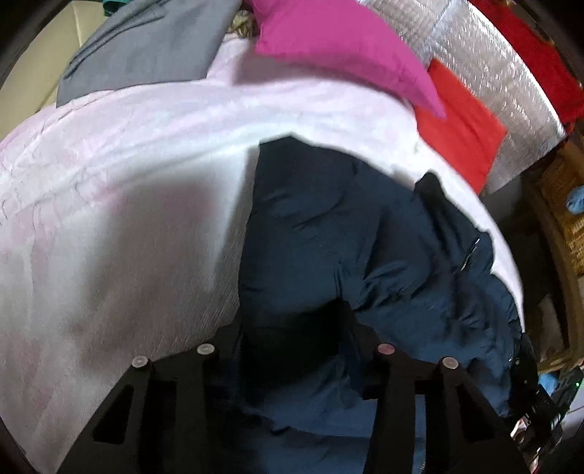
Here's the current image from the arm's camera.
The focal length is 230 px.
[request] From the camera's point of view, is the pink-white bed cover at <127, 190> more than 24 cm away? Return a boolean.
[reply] False
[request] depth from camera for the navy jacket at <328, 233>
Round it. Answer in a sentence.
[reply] The depth is 12 cm.
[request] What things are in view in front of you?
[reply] Dark garment, pale cover, several coloured cushions, gripper parts
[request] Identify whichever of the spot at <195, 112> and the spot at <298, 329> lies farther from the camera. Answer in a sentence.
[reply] The spot at <195, 112> is further away.
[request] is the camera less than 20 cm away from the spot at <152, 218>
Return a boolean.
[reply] True
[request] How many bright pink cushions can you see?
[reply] I can see one bright pink cushion.
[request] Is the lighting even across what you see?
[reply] No, the top of the view is bright while the lower part is in shadow.
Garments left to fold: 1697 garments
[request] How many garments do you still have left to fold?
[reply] I have 1697 garments left to fold.
